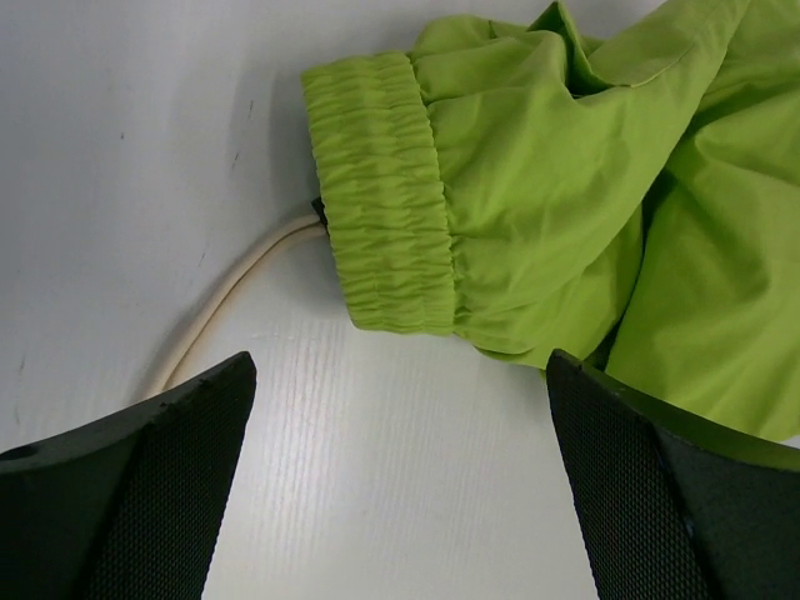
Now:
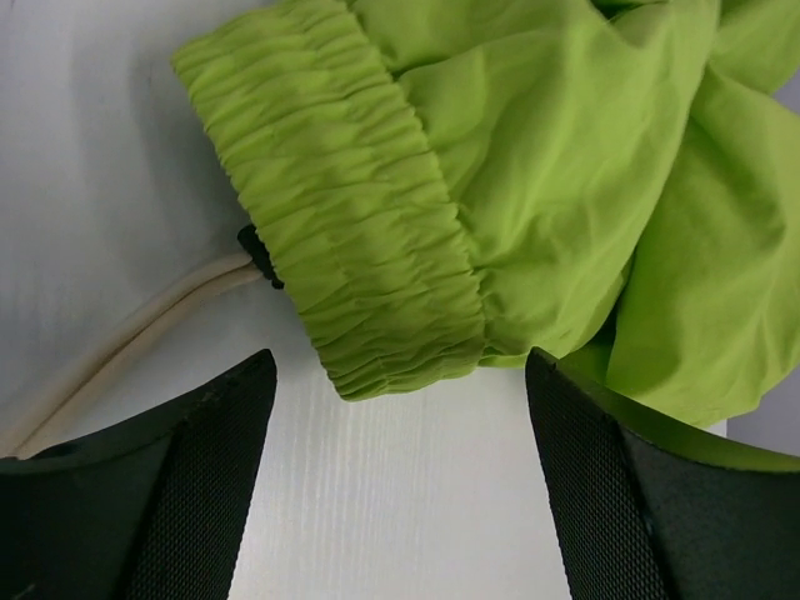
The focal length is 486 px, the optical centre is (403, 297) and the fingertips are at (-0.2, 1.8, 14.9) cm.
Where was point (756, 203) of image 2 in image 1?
[740, 260]
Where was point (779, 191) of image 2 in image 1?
[762, 251]
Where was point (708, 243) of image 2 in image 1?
[692, 290]
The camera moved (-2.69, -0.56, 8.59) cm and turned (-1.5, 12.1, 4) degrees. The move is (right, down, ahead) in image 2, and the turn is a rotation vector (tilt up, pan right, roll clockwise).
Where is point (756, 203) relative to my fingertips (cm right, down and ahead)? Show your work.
Match in image 1: (740, 260)
Lens distortion: small
Without the rotation = (740, 260) rotated by (1.5, -12.1, -4) degrees = (603, 234)
Parallax in x = 603 − 756 = -153 px
Pixels from centre = 603 − 403 = 200 px
Depth = (focal length × move right − pixels from centre × move ahead) / parallax = (486 × (-2.69) − 200 × 8.59) / (-153) = (-1307.34 − 1718) / (-153) = -3025.34 / (-153) = 19.8 cm
Right of the camera ≈ 14.6 cm
Down from the camera ≈ -3.8 cm
Offset = (right, down, depth) − fingertips = (14.6, -3.8, 19.8) − (-0.2, 1.8, 14.9) = (14.8, -5.6, 4.9) cm
Between the fingers? no
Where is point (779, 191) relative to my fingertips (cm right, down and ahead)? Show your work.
Match in image 1: (762, 251)
Lens distortion: small
Without the rotation = (762, 251) rotated by (1.5, -12.1, -4) degrees = (620, 225)
Parallax in x = 620 − 779 = -159 px
Pixels from centre = 620 − 403 = 217 px
Depth = (focal length × move right − pixels from centre × move ahead) / parallax = (486 × (-2.69) − 217 × 8.59) / (-159) = (-1307.34 − 1864.03) / (-159) = -3171.37 / (-159) = 19.9 cm
Right of the camera ≈ 15.6 cm
Down from the camera ≈ -4.3 cm
Offset = (right, down, depth) − fingertips = (15.6, -4.3, 19.9) − (-0.2, 1.8, 14.9) = (15.8, -6.1, 5.0) cm
Between the fingers? no
